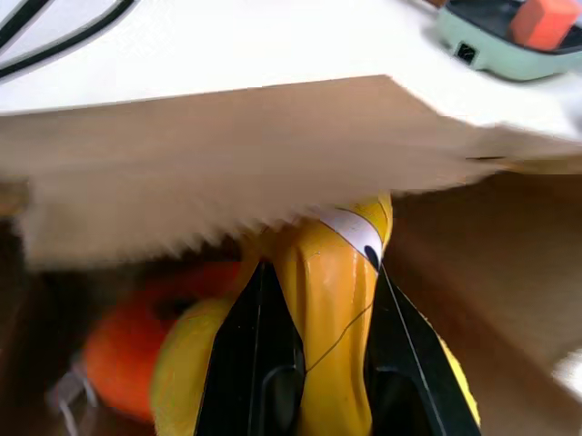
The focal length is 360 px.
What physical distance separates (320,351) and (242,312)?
0.052ft

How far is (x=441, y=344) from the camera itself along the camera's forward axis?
6.1 centimetres

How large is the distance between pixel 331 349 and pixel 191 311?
0.044 m

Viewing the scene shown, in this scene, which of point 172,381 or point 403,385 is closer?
point 403,385

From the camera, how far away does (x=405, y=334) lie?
0.201 ft

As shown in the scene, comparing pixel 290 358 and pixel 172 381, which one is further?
pixel 172 381

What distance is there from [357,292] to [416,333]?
0.041 ft

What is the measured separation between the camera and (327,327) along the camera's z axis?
0.196 feet

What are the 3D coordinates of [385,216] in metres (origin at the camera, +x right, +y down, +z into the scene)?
(0.021, 0.000, 0.076)

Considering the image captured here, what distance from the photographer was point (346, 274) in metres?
0.063

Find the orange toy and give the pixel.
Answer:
(124, 349)

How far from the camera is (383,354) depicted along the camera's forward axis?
0.192 ft

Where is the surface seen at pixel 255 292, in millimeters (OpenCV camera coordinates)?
(-6, 14, 69)

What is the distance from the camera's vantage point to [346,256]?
64mm

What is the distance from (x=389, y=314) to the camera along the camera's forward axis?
0.064m

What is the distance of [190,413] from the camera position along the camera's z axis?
2.81 inches

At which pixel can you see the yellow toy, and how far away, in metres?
(332, 300), 0.061 metres

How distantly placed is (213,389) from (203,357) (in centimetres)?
2.0
